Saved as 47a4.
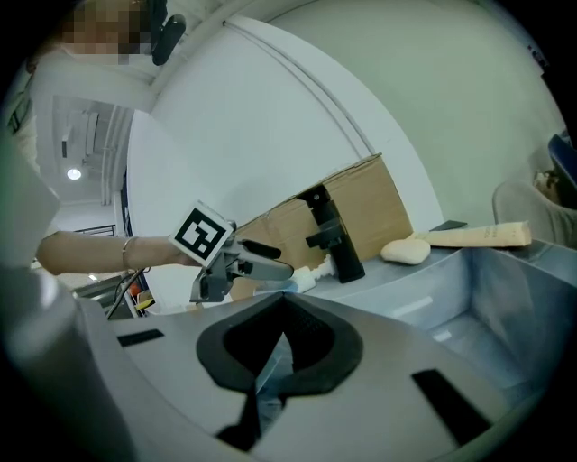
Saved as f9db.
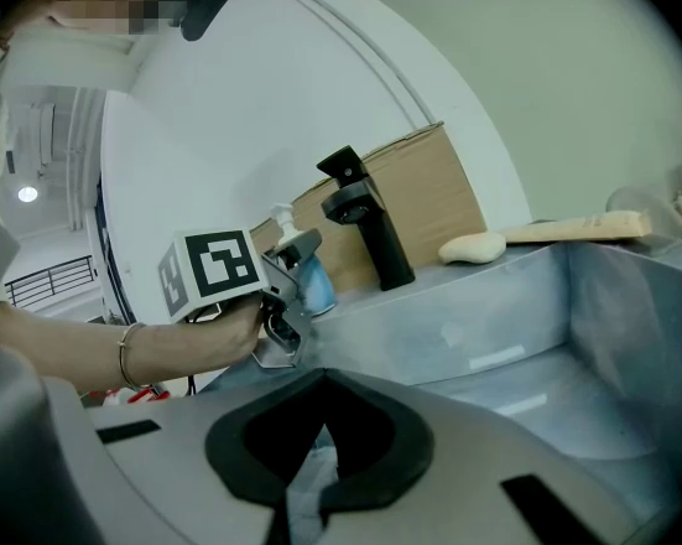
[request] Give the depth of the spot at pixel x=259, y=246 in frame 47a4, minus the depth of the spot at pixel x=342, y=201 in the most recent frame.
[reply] 14.3 cm
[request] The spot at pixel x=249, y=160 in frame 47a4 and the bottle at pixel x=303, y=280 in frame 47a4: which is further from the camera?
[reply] the spot at pixel x=249, y=160 in frame 47a4
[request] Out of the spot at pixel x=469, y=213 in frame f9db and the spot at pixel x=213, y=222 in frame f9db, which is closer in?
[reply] the spot at pixel x=469, y=213 in frame f9db
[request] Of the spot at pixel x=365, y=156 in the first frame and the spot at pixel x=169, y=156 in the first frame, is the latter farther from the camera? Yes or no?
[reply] yes
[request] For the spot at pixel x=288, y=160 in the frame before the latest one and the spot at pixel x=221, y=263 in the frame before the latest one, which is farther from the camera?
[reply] the spot at pixel x=288, y=160 in the frame before the latest one
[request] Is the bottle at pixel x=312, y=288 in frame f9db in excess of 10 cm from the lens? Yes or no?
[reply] yes
